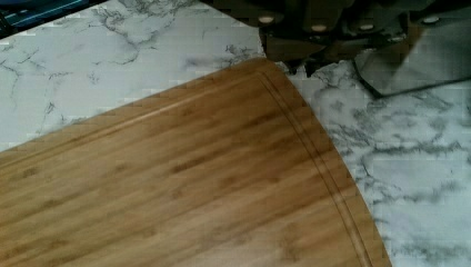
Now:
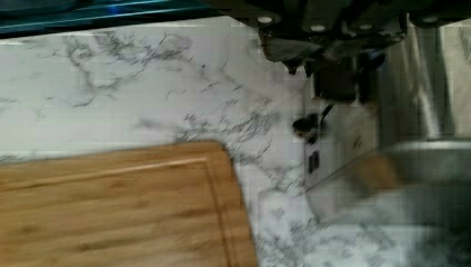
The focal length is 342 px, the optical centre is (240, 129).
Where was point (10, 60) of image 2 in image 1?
[51, 41]
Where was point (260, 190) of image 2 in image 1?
[315, 91]
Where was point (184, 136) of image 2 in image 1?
[230, 64]
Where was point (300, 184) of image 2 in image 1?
[349, 77]
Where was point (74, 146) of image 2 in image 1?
[135, 96]
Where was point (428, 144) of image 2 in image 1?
out of view
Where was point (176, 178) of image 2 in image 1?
[237, 95]
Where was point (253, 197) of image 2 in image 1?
[311, 97]
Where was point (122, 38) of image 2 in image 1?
out of view
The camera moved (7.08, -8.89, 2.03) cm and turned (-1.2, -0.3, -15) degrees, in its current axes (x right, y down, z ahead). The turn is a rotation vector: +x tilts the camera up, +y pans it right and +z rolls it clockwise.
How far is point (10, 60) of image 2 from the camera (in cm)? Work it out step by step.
In image 1: (51, 41)
Lens distortion: small
Without the rotation = (51, 41) rotated by (1.2, 0.3, 15) degrees = (82, -12)
Parallax in x = 82 − 10 = 72 px
Pixels from centre = 82 − 240 = -158 px
Depth = (focal length × move right − pixels from centre × move ahead) ÷ parallax = (342 × 7.08 − (-158) × 2.03) ÷ 72 = (2421.36 − (-320.74)) ÷ 72 = 2742.1 ÷ 72 = 38.1 cm
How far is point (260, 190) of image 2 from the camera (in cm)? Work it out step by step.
In image 1: (315, 91)
Lens distortion: small
Without the rotation = (315, 91) rotated by (1.2, 0.3, 15) degrees = (325, 105)
Parallax in y = 105 − 190 = -85 px
Pixels from centre = 105 − 129 = -24 px
Depth = (focal length × move down − pixels from centre × move ahead) ÷ parallax = (342 × (-8.89) − (-24) × 2.03) ÷ (-85) = (-3040.38 − (-48.72)) ÷ (-85) = -2991.66 ÷ (-85) = 35.2 cm
